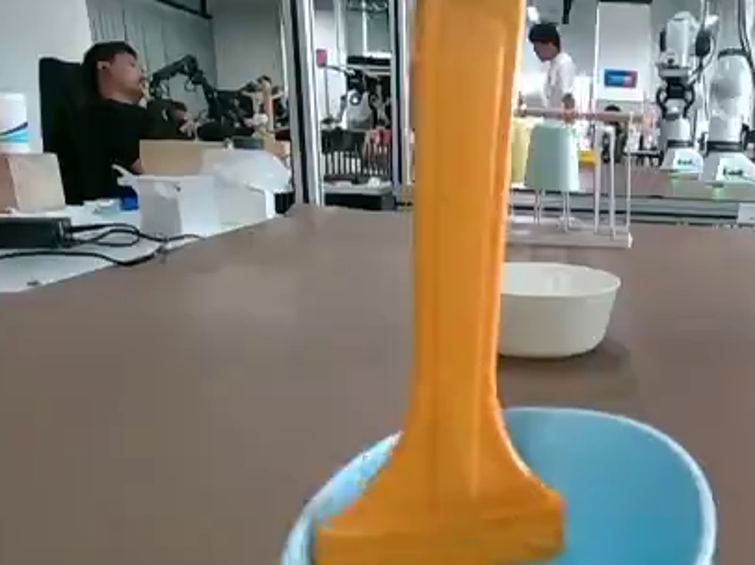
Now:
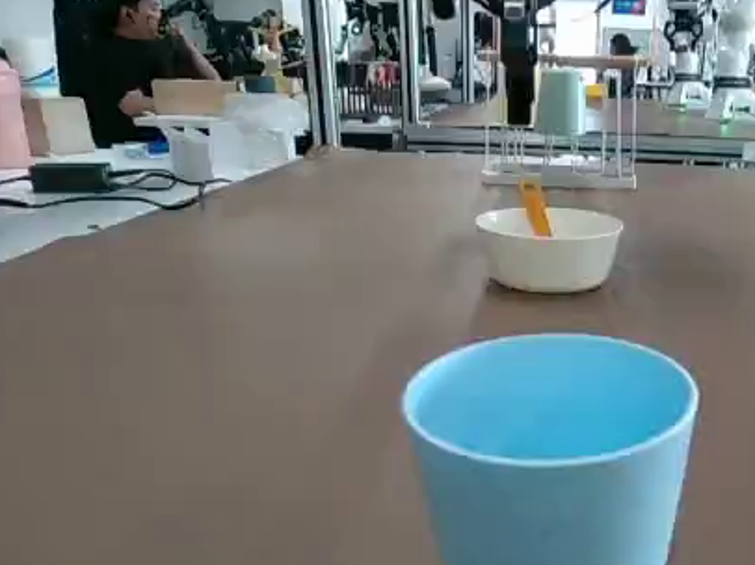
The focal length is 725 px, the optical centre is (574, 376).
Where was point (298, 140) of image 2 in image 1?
[278, 198]
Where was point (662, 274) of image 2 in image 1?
[663, 336]
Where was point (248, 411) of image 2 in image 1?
[141, 509]
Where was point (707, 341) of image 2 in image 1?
[720, 415]
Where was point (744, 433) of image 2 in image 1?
out of view
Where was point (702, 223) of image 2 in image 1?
[703, 283]
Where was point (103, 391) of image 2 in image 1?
out of view
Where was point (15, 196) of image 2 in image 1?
out of view
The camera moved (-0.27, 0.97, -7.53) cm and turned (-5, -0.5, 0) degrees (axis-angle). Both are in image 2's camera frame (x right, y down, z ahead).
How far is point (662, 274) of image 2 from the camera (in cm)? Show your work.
In image 1: (663, 336)
Lens distortion: small
Corrected for the turn = (663, 336) rotated by (5, 0.5, 0) degrees = (670, 272)
Parallax in x = 670 − 662 = 8 px, too small to triangulate
Depth by eye ≈ 62.8 cm
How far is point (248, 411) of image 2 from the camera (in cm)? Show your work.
In image 1: (141, 509)
Lens distortion: small
Corrected for the turn = (141, 509) rotated by (5, 0.5, 0) degrees = (155, 444)
Parallax in x = 155 − 248 = -93 px
Pixels from centre = 155 − 574 = -419 px
Depth = (focal length × move right − pixels from centre × move ahead) / parallax = (725 × (-0.27) − (-419) × (-7.53)) / (-93) = (-195.75 − 3155.07) / (-93) = -3350.82 / (-93) = 36.0 cm
